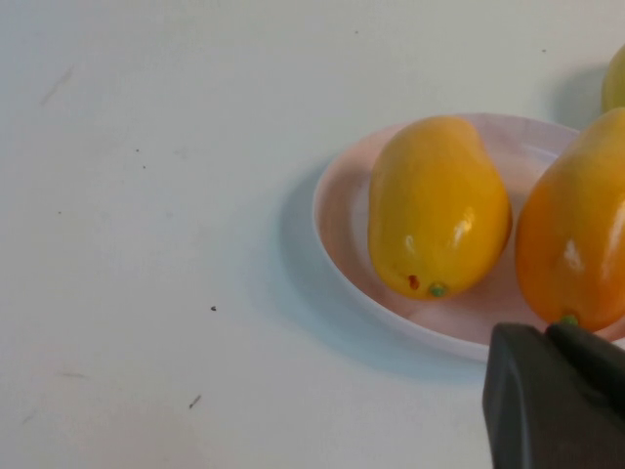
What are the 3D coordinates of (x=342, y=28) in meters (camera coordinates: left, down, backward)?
(-0.030, -0.191, -0.529)

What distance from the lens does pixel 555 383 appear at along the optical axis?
0.084 metres

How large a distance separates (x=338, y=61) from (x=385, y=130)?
0.462ft

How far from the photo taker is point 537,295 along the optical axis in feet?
0.792

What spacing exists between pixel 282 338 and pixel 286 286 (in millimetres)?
33

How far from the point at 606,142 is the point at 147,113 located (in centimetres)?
30.6

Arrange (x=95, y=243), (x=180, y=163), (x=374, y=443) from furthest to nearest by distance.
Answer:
(x=180, y=163) > (x=95, y=243) > (x=374, y=443)

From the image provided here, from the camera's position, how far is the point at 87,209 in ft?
1.152

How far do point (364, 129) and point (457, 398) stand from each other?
0.213 metres

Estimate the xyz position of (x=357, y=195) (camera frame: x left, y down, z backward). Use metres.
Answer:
(-0.029, -0.027, -0.341)

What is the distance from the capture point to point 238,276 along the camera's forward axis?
303 mm

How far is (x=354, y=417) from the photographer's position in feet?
0.788

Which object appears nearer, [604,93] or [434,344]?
[434,344]

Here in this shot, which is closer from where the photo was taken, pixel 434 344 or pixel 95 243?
pixel 434 344

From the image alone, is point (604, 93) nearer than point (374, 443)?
No

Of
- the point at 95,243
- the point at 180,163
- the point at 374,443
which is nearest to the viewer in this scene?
the point at 374,443

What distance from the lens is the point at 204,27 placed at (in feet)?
1.781

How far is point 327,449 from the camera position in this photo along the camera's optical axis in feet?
0.756

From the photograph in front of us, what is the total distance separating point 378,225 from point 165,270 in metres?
0.119

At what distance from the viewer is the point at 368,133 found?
39.8 centimetres

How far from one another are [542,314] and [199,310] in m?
0.155

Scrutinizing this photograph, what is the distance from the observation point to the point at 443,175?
9.96 inches

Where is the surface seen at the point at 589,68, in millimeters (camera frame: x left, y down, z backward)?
(-214, -132, -453)
